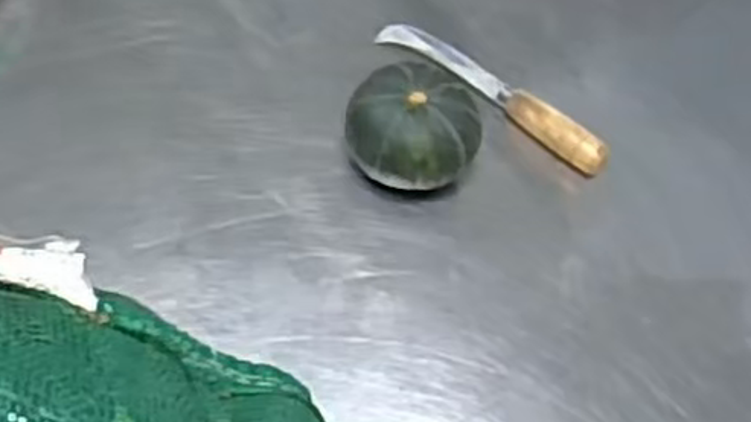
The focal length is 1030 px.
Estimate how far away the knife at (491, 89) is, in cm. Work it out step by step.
Edges: (388, 26), (604, 164)
Real size across the line of sight: about 19.7 cm
Apparent size = sqrt((604 - 388)^2 + (164 - 26)^2) = 256 px
Distance from the camera = focal length * real size / apparent size = 1030 * 19.7 / 256 = 79.3 cm
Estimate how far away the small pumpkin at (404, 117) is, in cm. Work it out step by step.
Edges: (343, 125), (481, 125)
Real size across the line of sight: about 9.8 cm
Apparent size = 481 - 343 = 138 px
Distance from the camera = focal length * real size / apparent size = 1030 * 9.8 / 138 = 73.1 cm
